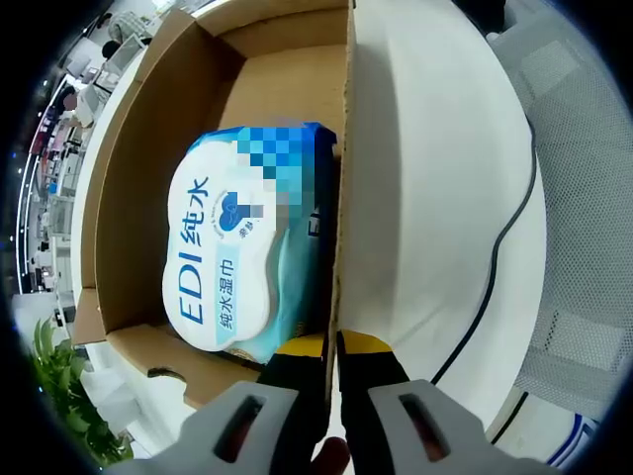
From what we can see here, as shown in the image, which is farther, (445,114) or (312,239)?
(445,114)

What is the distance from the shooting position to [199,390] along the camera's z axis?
0.065 m

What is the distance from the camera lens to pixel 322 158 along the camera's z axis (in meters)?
0.101

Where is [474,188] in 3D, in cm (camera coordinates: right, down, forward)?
(10.8, -3.9, 12.5)

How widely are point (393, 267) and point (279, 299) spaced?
0.079m

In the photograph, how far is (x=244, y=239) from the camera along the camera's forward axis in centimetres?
8.2

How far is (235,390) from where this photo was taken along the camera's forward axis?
0.051m

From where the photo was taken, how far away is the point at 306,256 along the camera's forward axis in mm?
96

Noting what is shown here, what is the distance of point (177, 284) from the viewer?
0.087 meters

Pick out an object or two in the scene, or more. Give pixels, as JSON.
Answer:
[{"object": "black cable", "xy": [495, 257]}, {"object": "open cardboard shoe box", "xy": [148, 148]}]

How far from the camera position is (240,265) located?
82 millimetres

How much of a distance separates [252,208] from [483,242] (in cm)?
15.1

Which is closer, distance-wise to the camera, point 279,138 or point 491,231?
point 279,138

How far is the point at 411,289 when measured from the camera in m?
0.130

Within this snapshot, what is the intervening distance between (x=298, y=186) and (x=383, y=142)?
8.5 cm

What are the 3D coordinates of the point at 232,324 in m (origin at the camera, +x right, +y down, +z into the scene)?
(-0.044, 0.038, 0.083)

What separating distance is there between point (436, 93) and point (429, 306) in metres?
0.175
